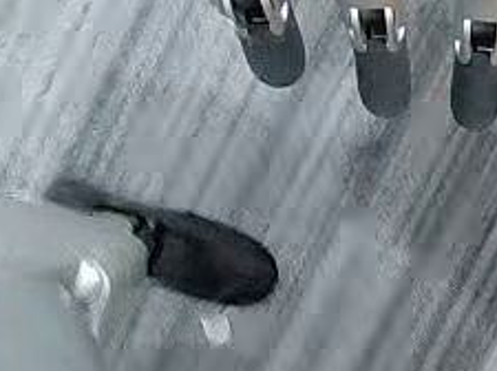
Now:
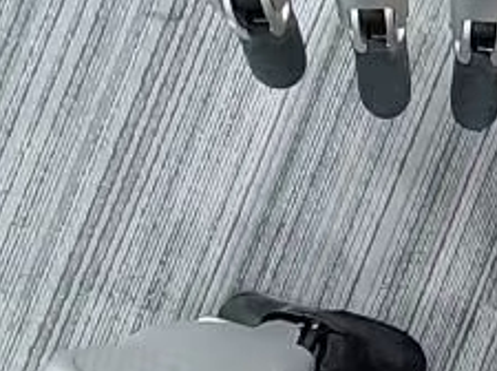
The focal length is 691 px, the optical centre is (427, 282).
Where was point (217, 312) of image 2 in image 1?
[39, 197]
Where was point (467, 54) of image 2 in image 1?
on the gripper
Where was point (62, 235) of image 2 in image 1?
out of view
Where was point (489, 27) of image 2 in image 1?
on the gripper
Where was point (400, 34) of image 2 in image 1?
on the gripper
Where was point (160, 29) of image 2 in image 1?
out of view
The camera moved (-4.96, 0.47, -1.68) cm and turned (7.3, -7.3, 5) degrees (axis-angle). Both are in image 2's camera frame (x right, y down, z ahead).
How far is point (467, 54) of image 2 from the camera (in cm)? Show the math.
Match in image 1: it moves with the camera, so can't triangulate
Depth by eye ≈ 17.7 cm
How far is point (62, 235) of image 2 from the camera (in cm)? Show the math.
Match in image 1: out of view, so can't triangulate
Depth by eye ≈ 57.2 cm
